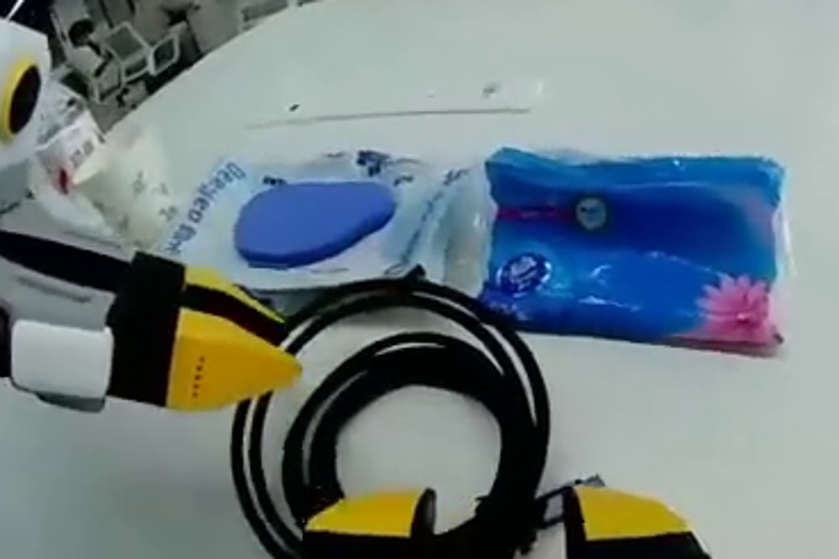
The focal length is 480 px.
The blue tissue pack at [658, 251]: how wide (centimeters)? 8 cm
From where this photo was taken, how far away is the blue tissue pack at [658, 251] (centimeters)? 20 cm
